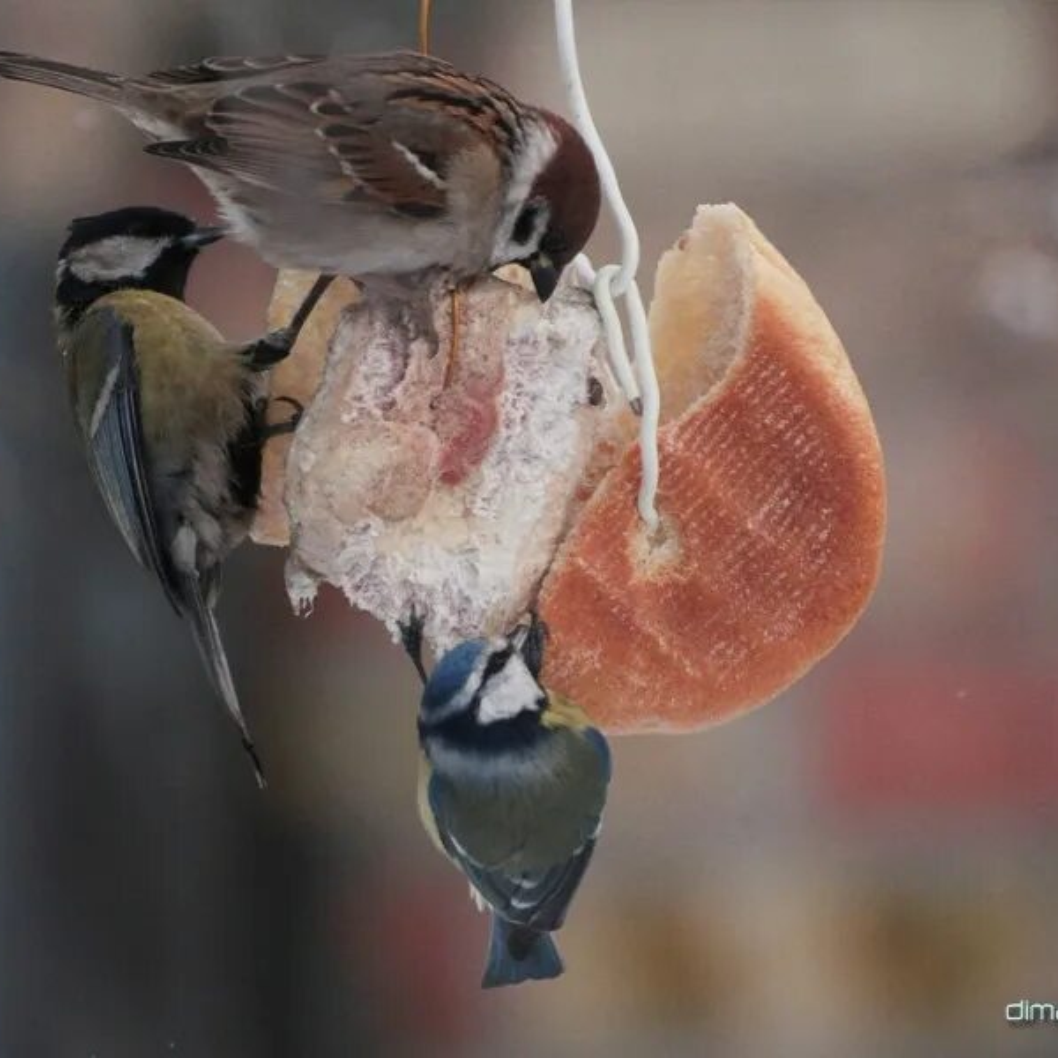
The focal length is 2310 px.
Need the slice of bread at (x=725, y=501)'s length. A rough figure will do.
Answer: 10 cm
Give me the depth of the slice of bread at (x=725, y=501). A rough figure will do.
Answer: 49 cm
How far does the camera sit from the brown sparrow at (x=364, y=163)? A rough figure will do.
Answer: 49 cm
